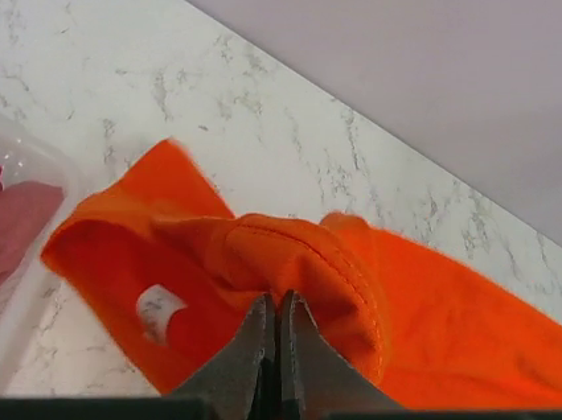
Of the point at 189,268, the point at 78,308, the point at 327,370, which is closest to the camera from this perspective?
the point at 327,370

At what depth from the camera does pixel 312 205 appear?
663 mm

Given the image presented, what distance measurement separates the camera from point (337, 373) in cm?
8.8

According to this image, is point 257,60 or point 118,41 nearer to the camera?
point 118,41

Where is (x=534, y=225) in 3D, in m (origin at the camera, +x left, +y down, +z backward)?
(-0.445, 0.027, -0.899)

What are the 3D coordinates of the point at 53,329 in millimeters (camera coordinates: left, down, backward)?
(201, 106, -452)

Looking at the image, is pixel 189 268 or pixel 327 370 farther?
pixel 189 268

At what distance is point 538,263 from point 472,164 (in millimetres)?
221

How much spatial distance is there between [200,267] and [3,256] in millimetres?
276

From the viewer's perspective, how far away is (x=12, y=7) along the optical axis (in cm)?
55.9

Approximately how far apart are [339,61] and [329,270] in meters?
0.618

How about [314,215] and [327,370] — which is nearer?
[327,370]

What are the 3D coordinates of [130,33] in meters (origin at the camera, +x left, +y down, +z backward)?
(0.178, -0.208, -0.624)

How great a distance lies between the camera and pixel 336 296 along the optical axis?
0.144 meters

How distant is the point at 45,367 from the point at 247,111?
38.4 cm

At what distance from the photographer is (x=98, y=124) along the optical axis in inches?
21.88

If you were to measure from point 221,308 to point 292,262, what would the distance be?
0.034 metres

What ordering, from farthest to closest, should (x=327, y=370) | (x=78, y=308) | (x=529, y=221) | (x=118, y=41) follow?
1. (x=529, y=221)
2. (x=118, y=41)
3. (x=78, y=308)
4. (x=327, y=370)

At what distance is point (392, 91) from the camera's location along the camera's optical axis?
73.9 centimetres

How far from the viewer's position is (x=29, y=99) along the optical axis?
0.527 metres

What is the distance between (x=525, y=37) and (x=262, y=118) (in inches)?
13.06

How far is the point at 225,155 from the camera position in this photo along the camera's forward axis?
625mm

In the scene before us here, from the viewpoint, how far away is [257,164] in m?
0.643
